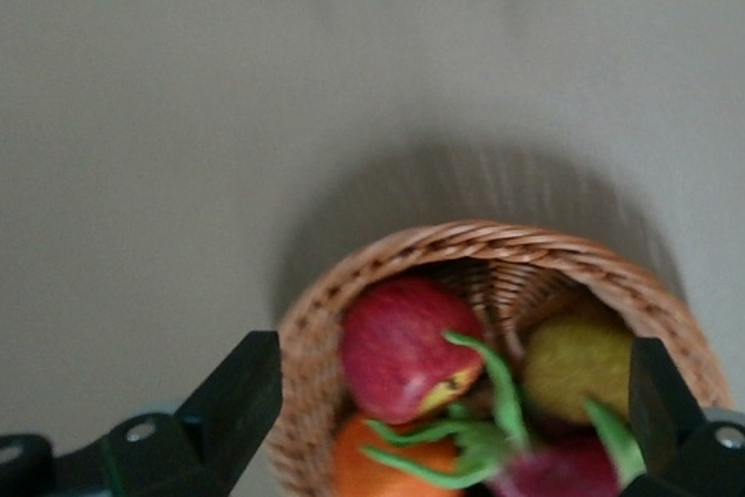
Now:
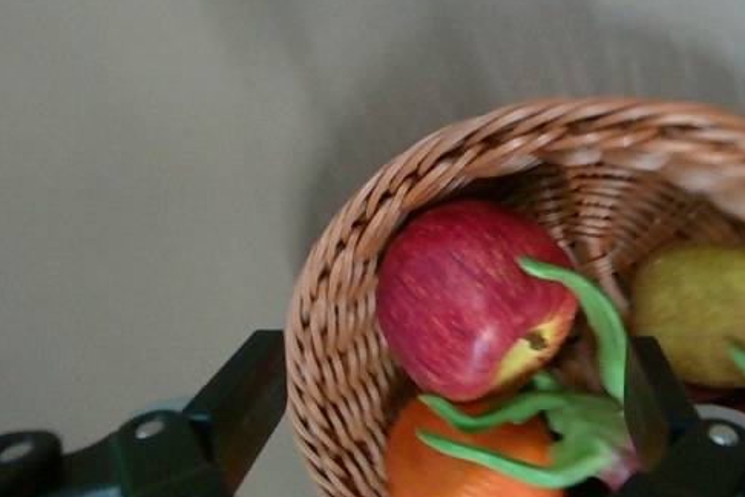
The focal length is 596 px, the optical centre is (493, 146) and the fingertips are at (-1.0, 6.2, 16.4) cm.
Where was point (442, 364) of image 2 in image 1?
[382, 399]
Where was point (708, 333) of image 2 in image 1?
[572, 387]
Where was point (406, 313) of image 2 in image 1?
[360, 361]
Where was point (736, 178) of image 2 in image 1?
[600, 286]
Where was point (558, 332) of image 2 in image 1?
[469, 377]
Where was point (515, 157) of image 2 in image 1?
[450, 256]
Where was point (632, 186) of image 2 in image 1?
[535, 271]
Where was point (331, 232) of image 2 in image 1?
[309, 294]
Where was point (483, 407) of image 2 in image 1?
[408, 428]
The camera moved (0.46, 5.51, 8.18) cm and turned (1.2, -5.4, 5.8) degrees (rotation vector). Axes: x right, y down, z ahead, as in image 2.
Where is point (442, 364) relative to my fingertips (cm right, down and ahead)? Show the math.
In image 1: (382, 399)
Lens distortion: small
Without the rotation = (382, 399) rotated by (-1.2, 5.4, -5.8) degrees = (465, 418)
Parallax in y = 418 - 364 = 54 px
Pixels from centre = 418 - 146 = 272 px
Depth = (focal length * move down - pixels from centre * move ahead) / parallax = (596 * 5.51 - 272 * 8.18) / 54 = (3283.96 - 2224.96) / 54 = 1059 / 54 = 19.6 cm
Right of the camera = (x - centre x) * depth / focal length = (442 - 493) * 19.6 / 596 = -1.7 cm
Down from the camera = (y - centre y) * depth / focal length = (364 - 146) * 19.6 / 596 = 7.2 cm
From the fingertips = (right, down, depth) - fingertips = (-1.7, 7.2, 19.6) - (-1.0, 6.2, 16.4) = (-0.7, 1.0, 3.2) cm
Between the fingers? no
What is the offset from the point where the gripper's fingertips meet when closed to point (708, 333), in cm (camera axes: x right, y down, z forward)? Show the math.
In image 1: (572, 387)
Lens distortion: small
Without the rotation = (572, 387) rotated by (-1.2, 5.4, -5.8) degrees = (656, 394)
Parallax in y = 394 - 333 = 61 px
Pixels from centre = 394 - 146 = 248 px
Depth = (focal length * move down - pixels from centre * move ahead) / parallax = (596 * 5.51 - 248 * 8.18) / 61 = (3283.96 - 2028.64) / 61 = 1255.32 / 61 = 20.6 cm
Right of the camera = (x - centre x) * depth / focal length = (708 - 493) * 20.6 / 596 = 7.4 cm
Down from the camera = (y - centre y) * depth / focal length = (333 - 146) * 20.6 / 596 = 6.5 cm
From the fingertips = (right, down, depth) - fingertips = (7.4, 6.5, 20.6) - (-1.0, 6.2, 16.4) = (8.4, 0.3, 4.2) cm
Between the fingers? no
